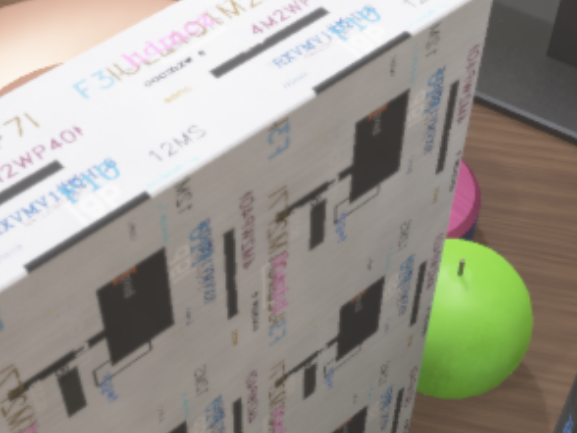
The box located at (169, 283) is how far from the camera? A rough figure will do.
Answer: 31 centimeters
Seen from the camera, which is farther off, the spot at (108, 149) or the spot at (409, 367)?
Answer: The spot at (409, 367)
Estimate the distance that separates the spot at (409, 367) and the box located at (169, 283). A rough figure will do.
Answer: 20 centimeters
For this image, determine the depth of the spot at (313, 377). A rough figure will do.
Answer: 42 centimeters
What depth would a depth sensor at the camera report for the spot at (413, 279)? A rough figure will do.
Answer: 43 centimeters
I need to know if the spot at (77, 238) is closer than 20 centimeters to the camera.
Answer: No
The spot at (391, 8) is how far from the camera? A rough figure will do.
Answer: 32 centimeters
